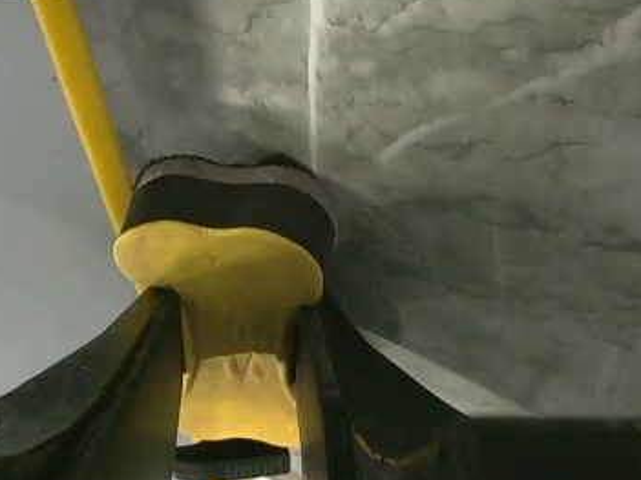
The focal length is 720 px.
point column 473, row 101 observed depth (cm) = 9.0
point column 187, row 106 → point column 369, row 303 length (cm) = 5.1
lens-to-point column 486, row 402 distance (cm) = 13.7
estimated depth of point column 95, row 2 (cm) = 13.0
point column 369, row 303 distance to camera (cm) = 14.0
